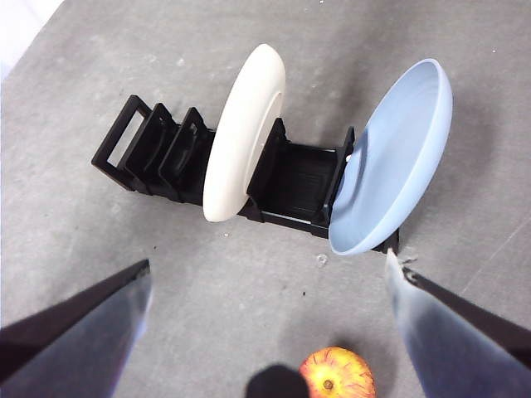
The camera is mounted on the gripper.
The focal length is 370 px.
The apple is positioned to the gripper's right.
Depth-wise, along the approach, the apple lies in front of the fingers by 13cm.
